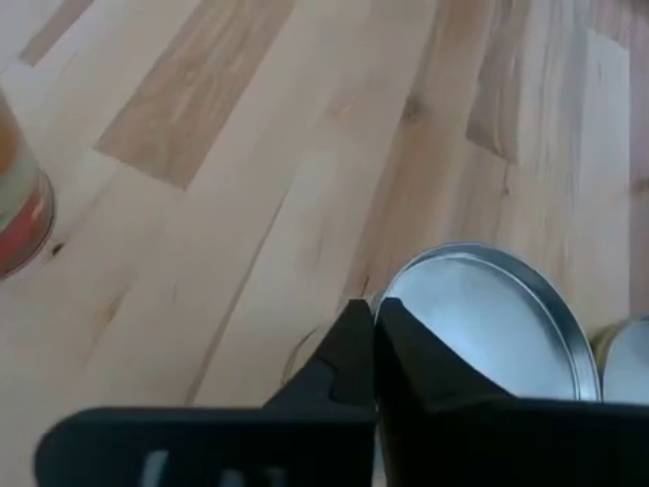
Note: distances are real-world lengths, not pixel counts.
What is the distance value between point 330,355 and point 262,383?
12.6cm

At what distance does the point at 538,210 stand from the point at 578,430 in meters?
0.273

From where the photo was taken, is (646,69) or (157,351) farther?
(646,69)

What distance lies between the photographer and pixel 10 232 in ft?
0.497

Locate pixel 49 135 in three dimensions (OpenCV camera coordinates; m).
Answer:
(-0.128, -0.050, 0.201)

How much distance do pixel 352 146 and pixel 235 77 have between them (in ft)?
0.249

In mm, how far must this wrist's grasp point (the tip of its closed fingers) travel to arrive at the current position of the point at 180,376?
105

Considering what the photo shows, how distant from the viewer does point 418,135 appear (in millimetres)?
271

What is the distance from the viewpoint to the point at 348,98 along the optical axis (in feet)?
0.869

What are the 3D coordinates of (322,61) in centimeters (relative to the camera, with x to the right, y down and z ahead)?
(-0.1, -11.2, 27.0)

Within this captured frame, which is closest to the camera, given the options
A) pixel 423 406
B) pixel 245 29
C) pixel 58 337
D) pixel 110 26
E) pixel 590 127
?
pixel 423 406

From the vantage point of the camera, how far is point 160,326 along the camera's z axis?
18.5cm

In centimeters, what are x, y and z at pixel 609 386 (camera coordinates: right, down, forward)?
(15.0, 7.5, 23.0)

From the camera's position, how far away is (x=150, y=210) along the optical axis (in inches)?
7.96

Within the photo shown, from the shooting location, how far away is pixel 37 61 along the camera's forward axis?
21.2 cm

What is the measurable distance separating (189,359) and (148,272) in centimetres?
4.2

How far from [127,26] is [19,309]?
15.9 cm

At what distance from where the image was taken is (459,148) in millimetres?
278

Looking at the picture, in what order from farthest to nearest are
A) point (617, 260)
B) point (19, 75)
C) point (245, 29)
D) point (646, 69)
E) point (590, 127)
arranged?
point (646, 69)
point (590, 127)
point (617, 260)
point (245, 29)
point (19, 75)

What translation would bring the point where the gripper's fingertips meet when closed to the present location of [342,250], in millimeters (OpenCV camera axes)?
(0, -15, 116)

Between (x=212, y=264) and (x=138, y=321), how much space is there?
0.040 meters

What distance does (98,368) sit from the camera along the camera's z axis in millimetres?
172

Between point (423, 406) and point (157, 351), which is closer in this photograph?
point (423, 406)

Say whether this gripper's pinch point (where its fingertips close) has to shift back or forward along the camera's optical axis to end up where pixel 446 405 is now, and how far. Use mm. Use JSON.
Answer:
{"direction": "back", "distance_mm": 51}

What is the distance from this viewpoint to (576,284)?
0.870ft

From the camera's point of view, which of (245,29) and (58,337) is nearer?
(58,337)

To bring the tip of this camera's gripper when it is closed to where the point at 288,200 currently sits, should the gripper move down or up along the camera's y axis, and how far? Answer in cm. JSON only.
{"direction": "up", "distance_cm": 4.1}
